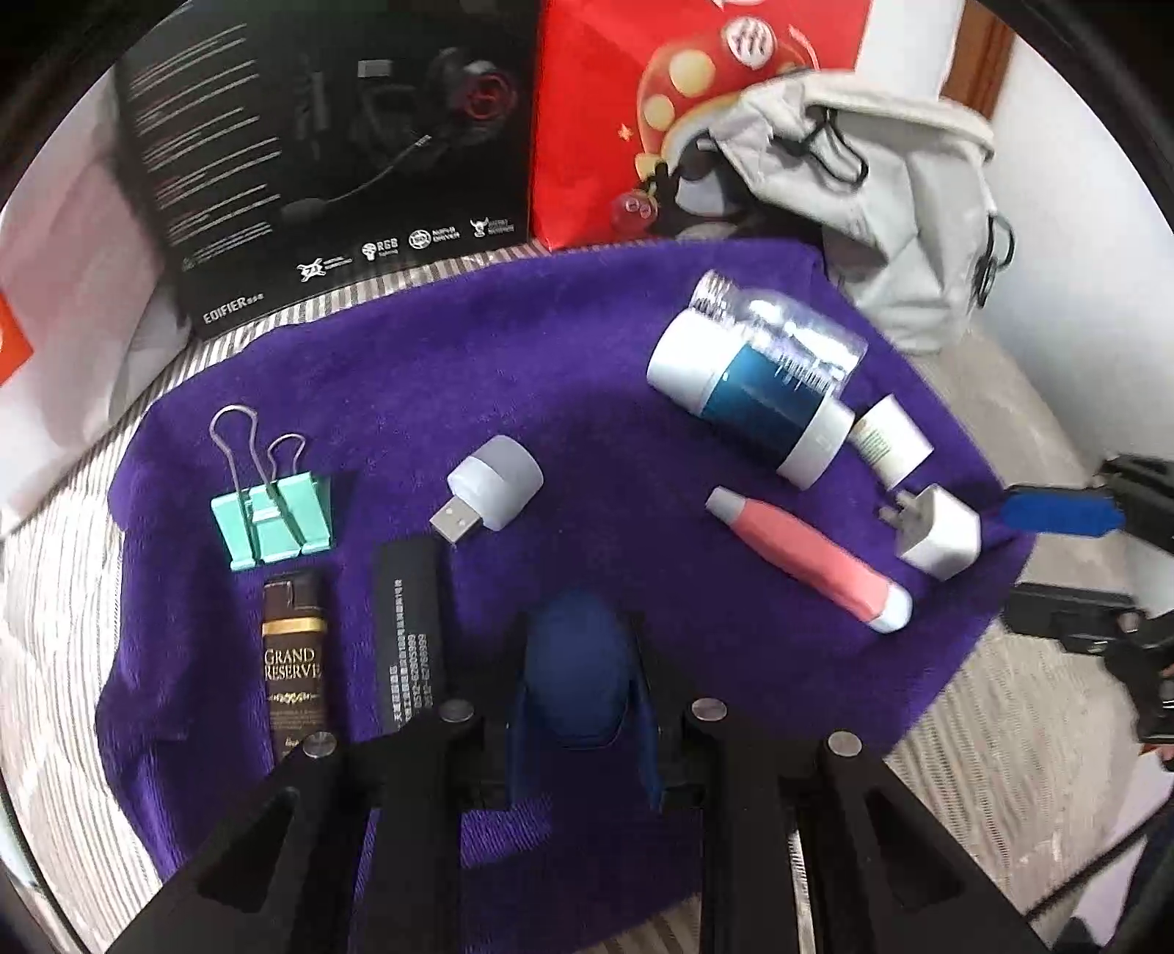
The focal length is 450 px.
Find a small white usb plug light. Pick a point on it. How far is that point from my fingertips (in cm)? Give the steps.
Where the fingertips would meet: pixel (579, 626), depth ~ 13.1 cm
Small white usb plug light: pixel (496, 481), depth ~ 12.8 cm
Ahead = object depth - fingertip depth = 12.8 - 13.1 = -0.3 cm
Right of the fingertips ~ -2.4 cm
Down from the fingertips ~ -4.3 cm
Straight-line distance = sqrt(ahead**2 + right**2 + down**2) = sqrt((-0.3)**2 + (-2.4)**2 + (-4.3)**2) = 4.9 cm
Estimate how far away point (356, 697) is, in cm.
11.3
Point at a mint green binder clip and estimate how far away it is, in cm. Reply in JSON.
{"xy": [276, 514], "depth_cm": 12.1}
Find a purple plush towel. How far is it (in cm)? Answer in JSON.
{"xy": [514, 353], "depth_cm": 17.9}
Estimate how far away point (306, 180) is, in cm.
14.5
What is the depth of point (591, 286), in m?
0.179
